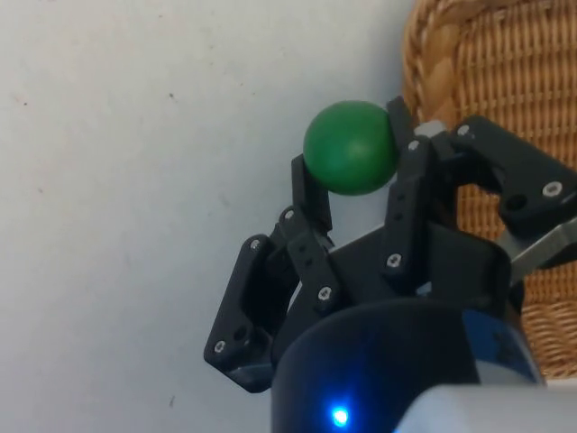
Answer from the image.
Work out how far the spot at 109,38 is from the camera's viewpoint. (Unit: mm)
Approximately 340mm.

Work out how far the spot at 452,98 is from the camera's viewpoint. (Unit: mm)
Approximately 342mm.

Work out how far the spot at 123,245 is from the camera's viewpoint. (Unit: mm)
Approximately 432mm.

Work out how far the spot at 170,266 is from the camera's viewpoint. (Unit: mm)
Approximately 442mm.

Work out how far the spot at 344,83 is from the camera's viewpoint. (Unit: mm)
Approximately 353mm.

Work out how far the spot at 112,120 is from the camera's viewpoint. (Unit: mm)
Approximately 371mm.

